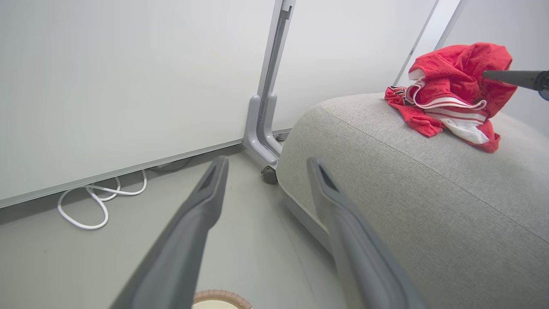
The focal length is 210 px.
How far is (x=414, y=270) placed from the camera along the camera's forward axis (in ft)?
1.047

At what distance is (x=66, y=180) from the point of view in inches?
17.42

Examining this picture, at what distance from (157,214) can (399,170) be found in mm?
550

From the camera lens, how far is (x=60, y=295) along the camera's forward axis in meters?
0.345

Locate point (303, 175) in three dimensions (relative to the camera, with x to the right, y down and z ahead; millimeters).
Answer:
(64, 61, 467)

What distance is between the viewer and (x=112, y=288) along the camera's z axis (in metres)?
0.375

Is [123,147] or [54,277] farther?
[123,147]

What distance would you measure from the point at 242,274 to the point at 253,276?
26mm

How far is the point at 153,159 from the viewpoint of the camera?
0.561 m

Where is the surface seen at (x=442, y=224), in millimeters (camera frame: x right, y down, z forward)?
(237, 108, 287)

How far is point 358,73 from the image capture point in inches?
39.89

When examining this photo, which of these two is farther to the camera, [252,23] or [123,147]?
[252,23]

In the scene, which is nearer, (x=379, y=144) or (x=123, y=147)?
(x=379, y=144)

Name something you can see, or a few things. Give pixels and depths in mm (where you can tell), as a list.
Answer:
- caster [270, 176]: 704 mm
- white cable [92, 201]

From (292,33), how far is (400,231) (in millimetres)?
603

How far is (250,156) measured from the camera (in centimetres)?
81.6

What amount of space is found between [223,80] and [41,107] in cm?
37.5

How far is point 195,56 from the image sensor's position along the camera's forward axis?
0.492 m
